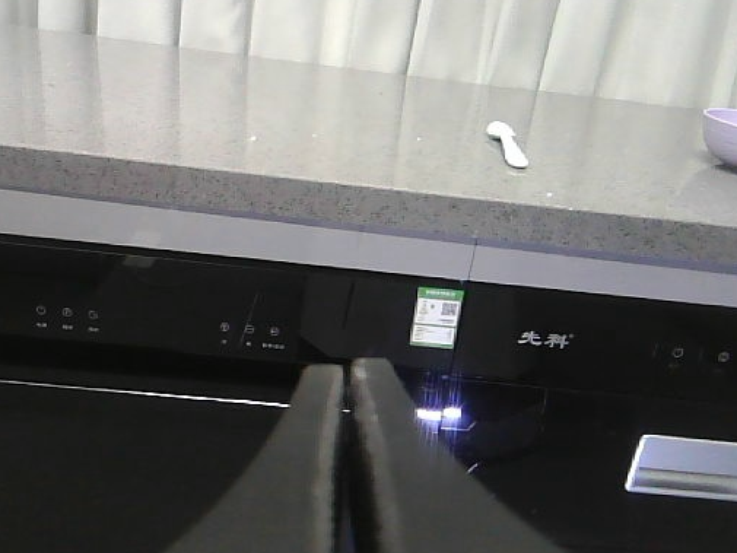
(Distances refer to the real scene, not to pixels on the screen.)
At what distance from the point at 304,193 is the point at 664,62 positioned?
862 mm

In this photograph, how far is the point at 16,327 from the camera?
2.302 feet

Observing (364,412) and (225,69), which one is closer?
(364,412)

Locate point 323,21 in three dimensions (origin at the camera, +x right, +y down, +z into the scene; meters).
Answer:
(-0.075, -0.425, 1.200)

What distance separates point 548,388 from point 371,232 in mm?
251

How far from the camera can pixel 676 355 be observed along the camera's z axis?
748mm

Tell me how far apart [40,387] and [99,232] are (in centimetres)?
16.5

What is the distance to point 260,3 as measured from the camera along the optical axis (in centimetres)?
117.1

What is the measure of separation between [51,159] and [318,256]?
0.816 ft

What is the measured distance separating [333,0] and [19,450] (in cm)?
81.9

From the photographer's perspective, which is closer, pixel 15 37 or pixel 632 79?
pixel 15 37

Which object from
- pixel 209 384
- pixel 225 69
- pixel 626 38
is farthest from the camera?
pixel 626 38

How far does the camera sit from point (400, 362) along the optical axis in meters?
0.741

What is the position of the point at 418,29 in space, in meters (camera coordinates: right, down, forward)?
(0.082, -0.407, 1.197)

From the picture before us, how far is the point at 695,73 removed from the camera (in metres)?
1.252

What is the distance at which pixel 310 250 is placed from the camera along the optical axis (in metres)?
0.680

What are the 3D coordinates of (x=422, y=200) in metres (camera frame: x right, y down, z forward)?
(0.048, -0.067, 0.652)

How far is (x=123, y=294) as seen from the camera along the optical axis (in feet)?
2.273

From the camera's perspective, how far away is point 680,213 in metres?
0.688

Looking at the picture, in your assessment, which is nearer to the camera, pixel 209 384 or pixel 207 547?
pixel 207 547

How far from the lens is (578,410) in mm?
773

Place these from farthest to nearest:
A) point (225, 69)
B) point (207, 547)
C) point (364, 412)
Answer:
point (225, 69) > point (364, 412) > point (207, 547)

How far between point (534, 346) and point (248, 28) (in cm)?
75.4
